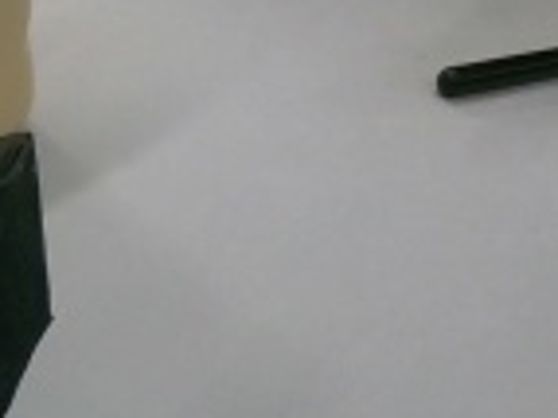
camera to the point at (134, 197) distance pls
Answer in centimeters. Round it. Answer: 27cm
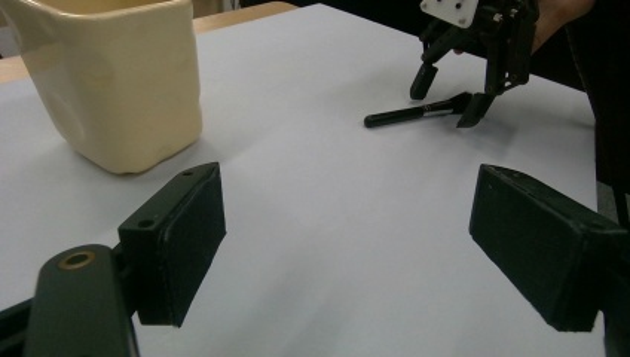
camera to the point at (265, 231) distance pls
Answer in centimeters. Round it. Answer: 22cm
